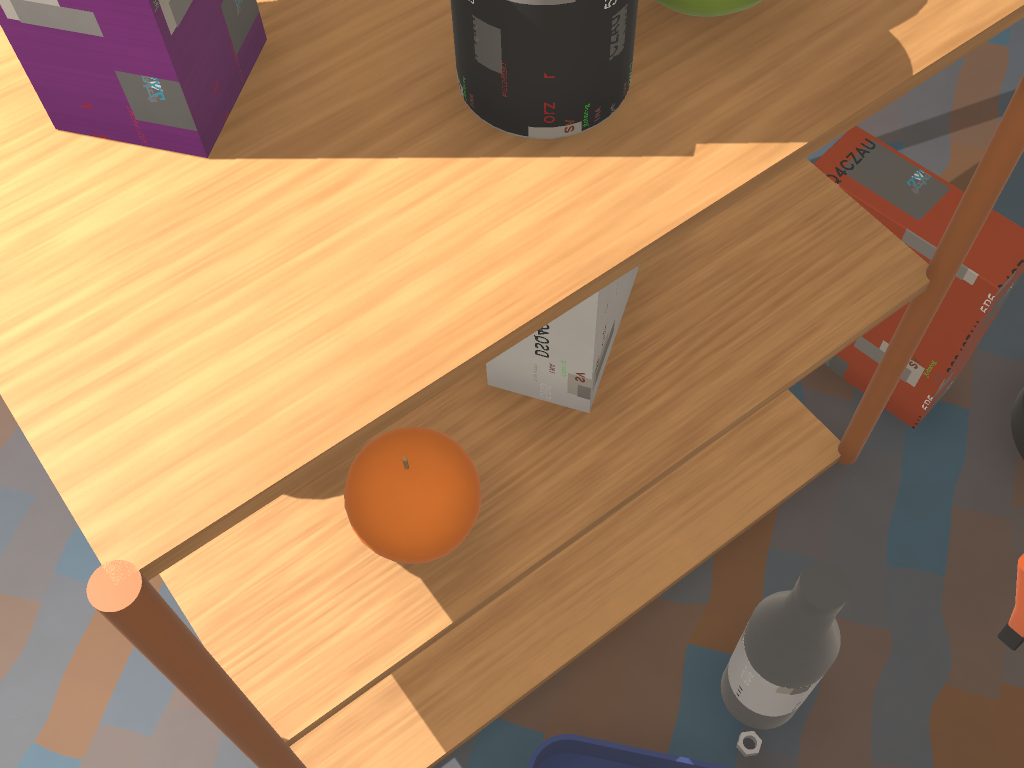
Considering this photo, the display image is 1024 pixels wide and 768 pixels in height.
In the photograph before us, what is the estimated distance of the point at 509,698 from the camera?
2.847 feet

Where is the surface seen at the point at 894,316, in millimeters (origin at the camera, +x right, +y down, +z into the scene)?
(302, -53, 904)

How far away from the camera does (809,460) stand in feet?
3.155

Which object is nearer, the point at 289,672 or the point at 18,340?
the point at 18,340

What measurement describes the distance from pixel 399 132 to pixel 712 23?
149 mm

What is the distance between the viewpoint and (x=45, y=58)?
1.457 ft

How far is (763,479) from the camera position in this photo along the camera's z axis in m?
0.954

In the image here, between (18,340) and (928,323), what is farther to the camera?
(928,323)

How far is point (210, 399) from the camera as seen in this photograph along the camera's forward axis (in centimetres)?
41.7

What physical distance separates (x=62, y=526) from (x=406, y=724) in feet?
1.119

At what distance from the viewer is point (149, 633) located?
0.402 m

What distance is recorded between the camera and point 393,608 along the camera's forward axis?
25.22 inches

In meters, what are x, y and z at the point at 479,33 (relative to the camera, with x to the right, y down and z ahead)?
(-0.012, -0.133, 0.434)

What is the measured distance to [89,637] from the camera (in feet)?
2.984

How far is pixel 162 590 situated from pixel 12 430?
0.214 m

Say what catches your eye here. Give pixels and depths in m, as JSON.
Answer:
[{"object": "nut", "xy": [754, 738], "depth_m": 0.853}]

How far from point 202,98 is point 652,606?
58.9 centimetres

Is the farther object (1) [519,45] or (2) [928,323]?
(2) [928,323]
